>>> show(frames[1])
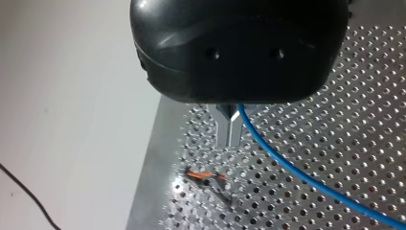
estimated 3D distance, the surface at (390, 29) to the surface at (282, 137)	24.0 cm.
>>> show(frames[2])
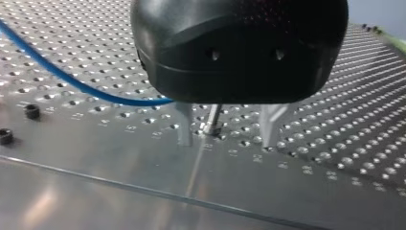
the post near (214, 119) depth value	23.4 cm.
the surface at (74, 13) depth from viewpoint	38.6 cm.
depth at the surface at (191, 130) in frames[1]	44.6 cm.
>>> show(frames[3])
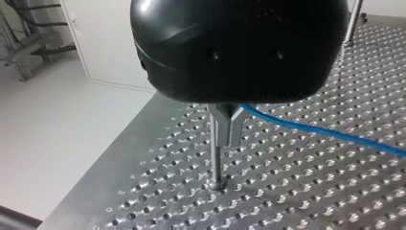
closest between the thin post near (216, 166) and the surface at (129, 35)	The thin post near (216, 166).
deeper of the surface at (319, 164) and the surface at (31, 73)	The surface at (31, 73).
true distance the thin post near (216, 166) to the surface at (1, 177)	132.7 cm.
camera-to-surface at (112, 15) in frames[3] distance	142.4 cm.
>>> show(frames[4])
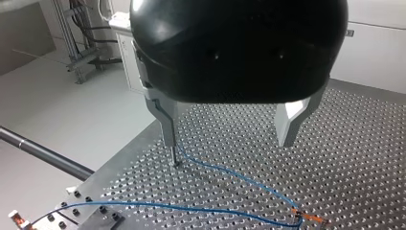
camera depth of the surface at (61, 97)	212.9 cm.
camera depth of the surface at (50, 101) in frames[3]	164.5 cm.
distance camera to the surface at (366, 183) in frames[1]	36.5 cm.
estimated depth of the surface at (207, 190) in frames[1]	40.6 cm.
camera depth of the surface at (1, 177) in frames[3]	124.0 cm.
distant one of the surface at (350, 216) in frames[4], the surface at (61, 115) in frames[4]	The surface at (61, 115) in frames[4].
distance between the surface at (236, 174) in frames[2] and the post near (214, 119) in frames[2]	5.1 cm.
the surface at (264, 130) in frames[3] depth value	34.6 cm.
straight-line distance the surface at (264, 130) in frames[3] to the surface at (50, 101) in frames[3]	161.0 cm.
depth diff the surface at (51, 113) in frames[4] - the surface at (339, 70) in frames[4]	69.4 cm.
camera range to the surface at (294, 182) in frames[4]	57.1 cm.
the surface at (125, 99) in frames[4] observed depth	209.4 cm.
